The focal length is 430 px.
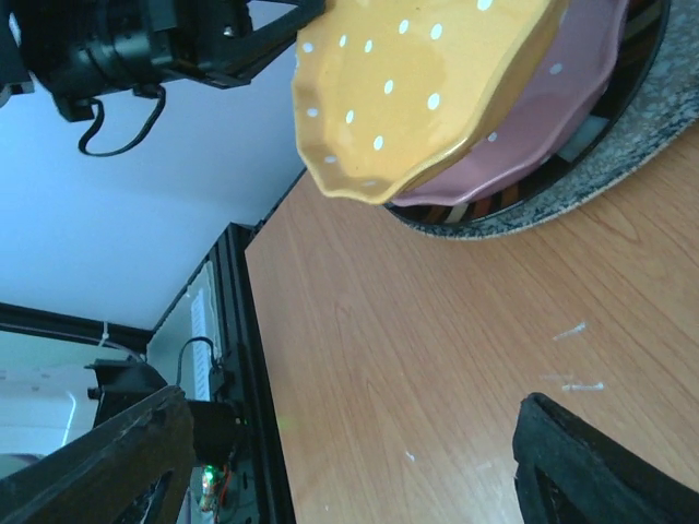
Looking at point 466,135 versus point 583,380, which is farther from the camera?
point 583,380

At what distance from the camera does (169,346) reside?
0.673 metres

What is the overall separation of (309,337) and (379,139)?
24.4 centimetres

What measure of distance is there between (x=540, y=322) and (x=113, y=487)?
0.774 feet

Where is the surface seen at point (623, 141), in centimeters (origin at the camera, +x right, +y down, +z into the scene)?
(14.3, -6.2, 22.1)

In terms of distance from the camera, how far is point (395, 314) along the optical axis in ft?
1.106

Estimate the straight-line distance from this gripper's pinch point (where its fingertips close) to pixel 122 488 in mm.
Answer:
47

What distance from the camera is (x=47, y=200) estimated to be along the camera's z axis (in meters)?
0.538

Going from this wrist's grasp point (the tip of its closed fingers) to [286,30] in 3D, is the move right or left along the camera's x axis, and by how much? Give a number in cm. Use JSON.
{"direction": "left", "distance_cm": 4.1}

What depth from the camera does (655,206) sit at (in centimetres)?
22.2

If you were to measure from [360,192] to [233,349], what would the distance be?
0.351m

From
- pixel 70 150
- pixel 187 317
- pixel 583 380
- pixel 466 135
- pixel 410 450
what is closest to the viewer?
pixel 466 135

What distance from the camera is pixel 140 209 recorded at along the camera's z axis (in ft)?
1.915

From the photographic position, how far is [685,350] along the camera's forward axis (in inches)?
7.67

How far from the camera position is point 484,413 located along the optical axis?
0.849 feet

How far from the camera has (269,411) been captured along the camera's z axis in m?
0.430

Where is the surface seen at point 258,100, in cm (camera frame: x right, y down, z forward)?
(-11.2, -19.5, 52.4)

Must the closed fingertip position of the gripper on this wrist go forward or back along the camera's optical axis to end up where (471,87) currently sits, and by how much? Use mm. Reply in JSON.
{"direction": "forward", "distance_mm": 73}

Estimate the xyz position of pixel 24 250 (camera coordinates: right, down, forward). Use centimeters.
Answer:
(-44.5, -1.3, 57.9)

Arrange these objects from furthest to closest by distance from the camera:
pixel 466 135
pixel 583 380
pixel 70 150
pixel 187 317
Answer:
pixel 187 317 → pixel 70 150 → pixel 583 380 → pixel 466 135

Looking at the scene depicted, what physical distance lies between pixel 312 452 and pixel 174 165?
397 millimetres

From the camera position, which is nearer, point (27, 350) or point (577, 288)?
point (577, 288)

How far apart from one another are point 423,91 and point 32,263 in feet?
2.076

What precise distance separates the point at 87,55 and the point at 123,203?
1.080 feet

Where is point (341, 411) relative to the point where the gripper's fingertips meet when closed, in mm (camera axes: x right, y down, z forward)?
(-8, 92, 256)

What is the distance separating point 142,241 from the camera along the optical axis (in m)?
0.622

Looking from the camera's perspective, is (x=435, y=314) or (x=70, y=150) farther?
(x=70, y=150)
